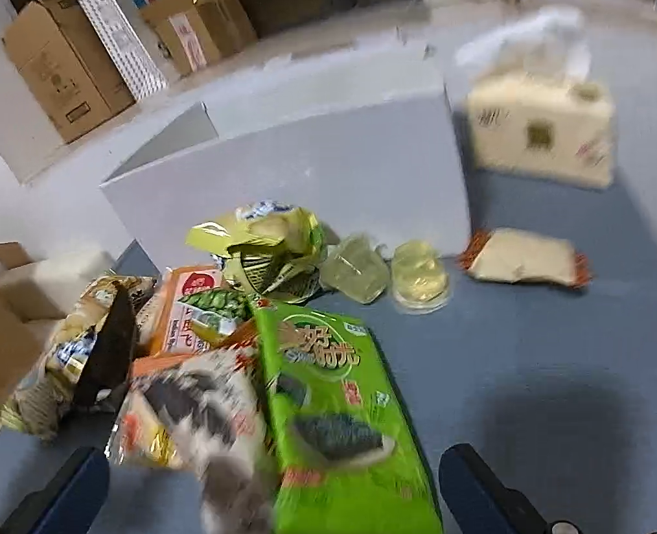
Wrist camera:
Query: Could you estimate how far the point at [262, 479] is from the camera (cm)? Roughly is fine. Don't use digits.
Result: Thirteen centimetres.
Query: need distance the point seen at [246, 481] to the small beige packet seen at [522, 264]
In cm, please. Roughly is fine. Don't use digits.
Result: Nineteen centimetres.
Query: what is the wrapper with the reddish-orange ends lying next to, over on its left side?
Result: it's next to a small clear yellowish cup.
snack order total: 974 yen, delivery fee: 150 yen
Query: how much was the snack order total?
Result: the snack order total was 974 yen.
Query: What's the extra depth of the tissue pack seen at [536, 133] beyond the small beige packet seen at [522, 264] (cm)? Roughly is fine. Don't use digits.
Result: Seven centimetres.
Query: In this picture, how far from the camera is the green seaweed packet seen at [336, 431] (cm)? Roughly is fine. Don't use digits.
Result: Fifteen centimetres.
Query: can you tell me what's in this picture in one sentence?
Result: a bunch of packaged snacks and two small jelly-like cups sit on a blue-grey surface in front of an open white box, with a tissue pack off to the side and cardboard boxes in the background.
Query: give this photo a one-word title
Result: snacks
